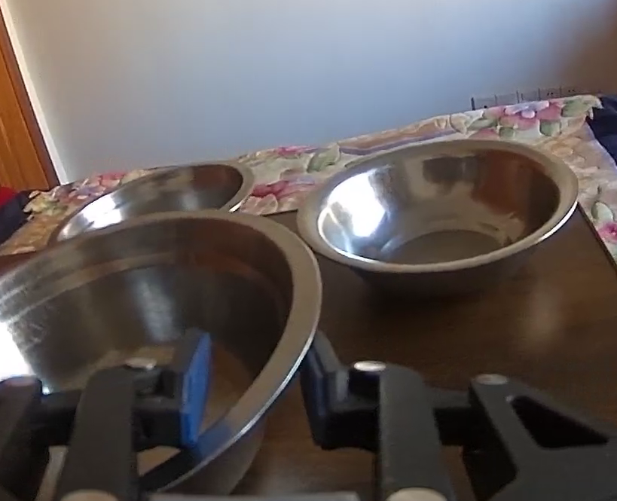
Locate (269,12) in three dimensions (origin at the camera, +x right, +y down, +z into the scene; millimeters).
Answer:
(-130, -851, 1870)

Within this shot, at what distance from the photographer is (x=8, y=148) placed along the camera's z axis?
199.1cm

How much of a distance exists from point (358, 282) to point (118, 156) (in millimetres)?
2180

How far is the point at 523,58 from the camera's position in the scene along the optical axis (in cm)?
179.7

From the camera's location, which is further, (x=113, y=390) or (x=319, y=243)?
(x=319, y=243)

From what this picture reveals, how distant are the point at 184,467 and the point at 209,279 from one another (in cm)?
10.4

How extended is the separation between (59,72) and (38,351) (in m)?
2.26

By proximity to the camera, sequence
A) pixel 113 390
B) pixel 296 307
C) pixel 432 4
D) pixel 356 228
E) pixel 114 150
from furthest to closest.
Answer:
pixel 114 150 > pixel 432 4 > pixel 356 228 > pixel 296 307 > pixel 113 390

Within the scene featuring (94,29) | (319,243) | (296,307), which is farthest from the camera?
(94,29)

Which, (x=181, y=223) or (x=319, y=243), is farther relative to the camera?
(x=319, y=243)

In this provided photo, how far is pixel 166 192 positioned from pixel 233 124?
5.971ft

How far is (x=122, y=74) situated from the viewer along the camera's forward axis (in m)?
2.07

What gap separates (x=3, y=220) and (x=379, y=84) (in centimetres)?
134.5

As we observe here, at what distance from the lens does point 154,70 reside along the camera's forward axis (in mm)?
2038

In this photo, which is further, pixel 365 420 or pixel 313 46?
pixel 313 46

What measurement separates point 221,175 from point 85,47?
2.05 metres

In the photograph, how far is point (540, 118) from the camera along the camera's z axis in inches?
43.47

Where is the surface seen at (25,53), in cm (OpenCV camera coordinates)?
(-121.2, -84.2, 207.0)

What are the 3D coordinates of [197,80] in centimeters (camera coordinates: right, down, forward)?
(-42.1, -64.7, 203.4)

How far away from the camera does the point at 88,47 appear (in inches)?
79.80

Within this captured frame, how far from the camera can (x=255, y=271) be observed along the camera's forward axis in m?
0.18

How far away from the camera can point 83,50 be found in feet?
6.67

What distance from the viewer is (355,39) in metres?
1.87
